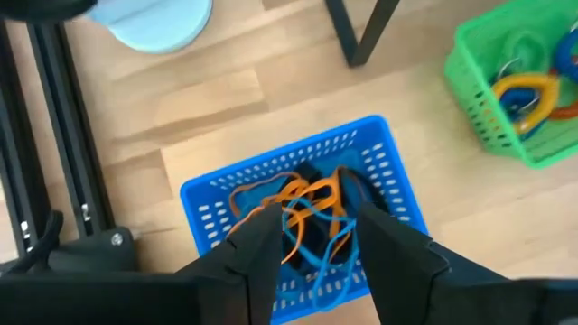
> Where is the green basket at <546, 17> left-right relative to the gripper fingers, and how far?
20.8 centimetres right, more or less.
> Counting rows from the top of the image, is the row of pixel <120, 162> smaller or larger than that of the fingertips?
The row number is smaller for pixel <120, 162>.
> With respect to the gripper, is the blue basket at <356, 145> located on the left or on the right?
Looks like right.
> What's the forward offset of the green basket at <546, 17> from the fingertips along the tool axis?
Roughly 18.2 centimetres ahead of the tips.
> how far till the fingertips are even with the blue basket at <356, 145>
About 14.2 centimetres.
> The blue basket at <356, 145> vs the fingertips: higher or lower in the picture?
In the picture, the blue basket at <356, 145> appears higher than the fingertips.
